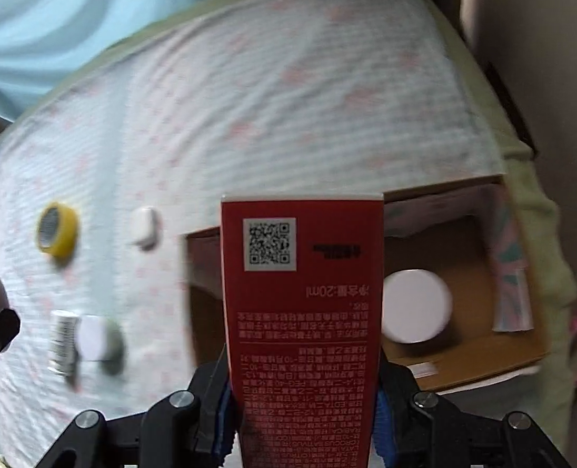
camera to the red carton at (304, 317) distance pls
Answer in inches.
3.0
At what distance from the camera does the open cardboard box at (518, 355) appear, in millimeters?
204
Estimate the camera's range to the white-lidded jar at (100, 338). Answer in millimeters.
386
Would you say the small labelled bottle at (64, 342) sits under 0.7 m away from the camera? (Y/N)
Y
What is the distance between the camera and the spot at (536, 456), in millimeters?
43
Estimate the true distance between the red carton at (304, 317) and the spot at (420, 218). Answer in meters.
0.262
